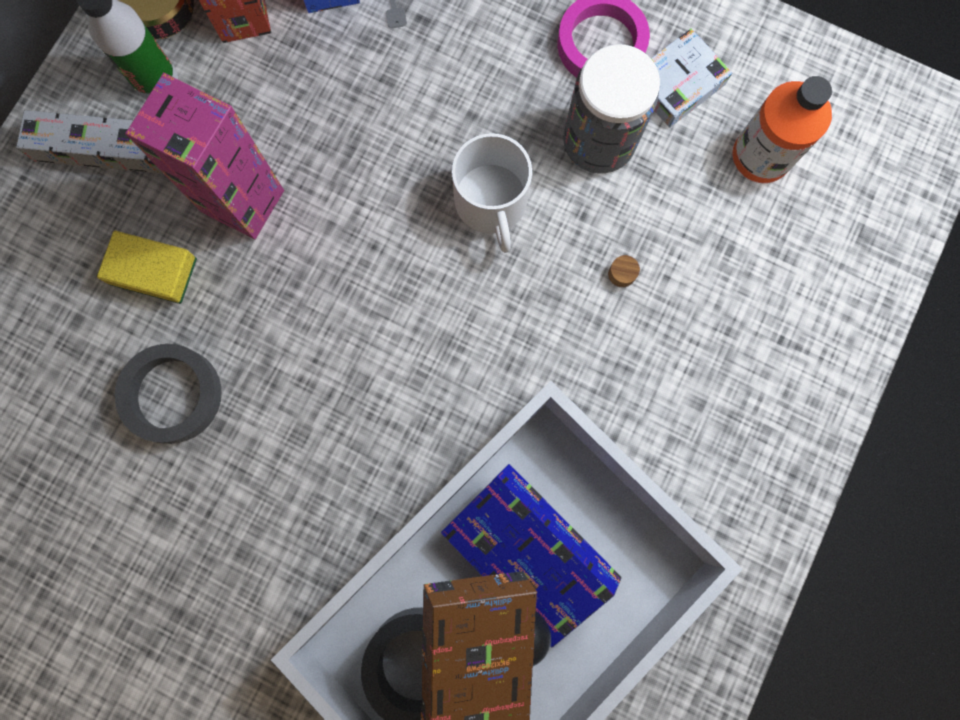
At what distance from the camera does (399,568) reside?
83.5 cm

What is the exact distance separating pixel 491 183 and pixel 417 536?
403 mm

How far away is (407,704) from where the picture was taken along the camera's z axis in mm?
790

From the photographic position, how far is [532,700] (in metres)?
0.813

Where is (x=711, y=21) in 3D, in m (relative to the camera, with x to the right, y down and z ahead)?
(0.277, -0.405, 0.947)

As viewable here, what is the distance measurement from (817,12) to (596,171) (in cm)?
145.2

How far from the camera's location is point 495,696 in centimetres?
69.8

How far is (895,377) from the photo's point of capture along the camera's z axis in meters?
1.828

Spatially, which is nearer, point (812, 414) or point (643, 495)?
point (643, 495)

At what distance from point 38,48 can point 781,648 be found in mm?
1767

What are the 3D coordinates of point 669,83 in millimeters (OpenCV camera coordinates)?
(216, -316, 903)

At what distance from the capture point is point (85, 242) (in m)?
0.897

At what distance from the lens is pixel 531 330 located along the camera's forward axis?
0.882 metres

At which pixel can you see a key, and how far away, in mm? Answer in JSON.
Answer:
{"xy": [395, 16], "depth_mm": 943}

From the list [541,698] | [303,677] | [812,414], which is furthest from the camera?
[812,414]

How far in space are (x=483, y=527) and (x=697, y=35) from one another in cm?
60.8

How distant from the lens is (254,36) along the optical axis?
3.083 ft

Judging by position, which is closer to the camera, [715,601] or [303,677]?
[303,677]
